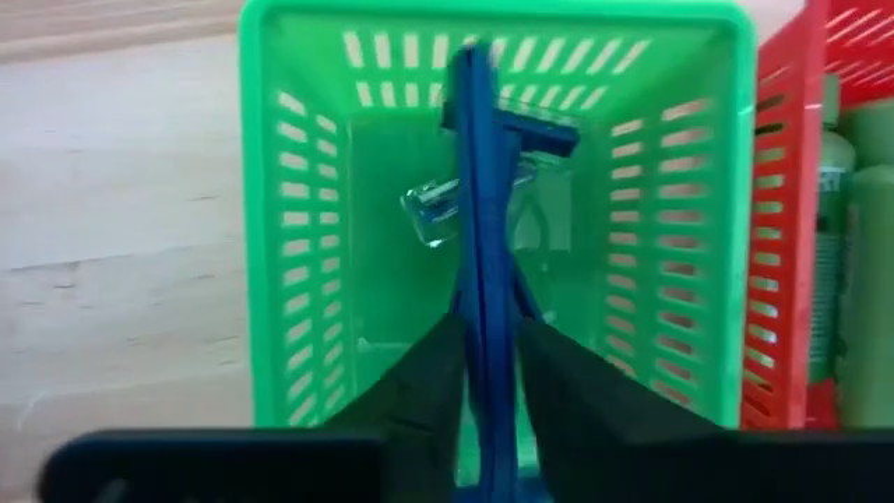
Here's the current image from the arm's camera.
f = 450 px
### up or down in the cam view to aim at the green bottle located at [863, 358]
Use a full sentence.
Seen from the hand camera, aiming at the green bottle located at [863, 358] calls for a shift down.

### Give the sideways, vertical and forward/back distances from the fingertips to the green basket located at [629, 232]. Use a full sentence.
For the jaws to reach the green basket located at [629, 232], they need to travel 4.7 cm right, 1.3 cm up and 4.2 cm forward.

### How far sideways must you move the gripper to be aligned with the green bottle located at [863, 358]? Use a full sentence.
Lining my fingers up with the green bottle located at [863, 358] takes a sideways move of 11.8 cm right.

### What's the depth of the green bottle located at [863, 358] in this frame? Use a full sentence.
The green bottle located at [863, 358] is at a depth of 13.9 cm.

